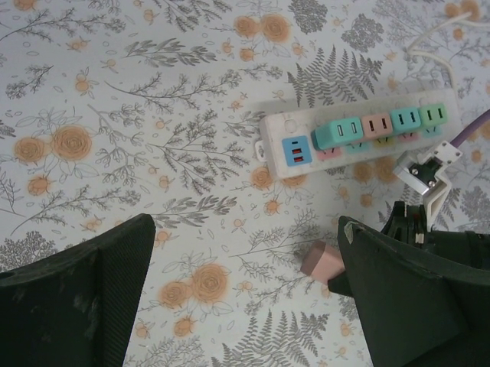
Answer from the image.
[request] Measured from the gripper fingertips, where does the blue outlet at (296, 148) sit? Use centimeters and the camera axes x right, y down, z forward, and give x, y, z.
[reply] (6.5, -6.1, 21.3)
[request] The camera defines the axes x right, y down, z forward. What's the position of the power strip relative to it in centimeters?
[reply] (4.7, -6.5, 35.8)
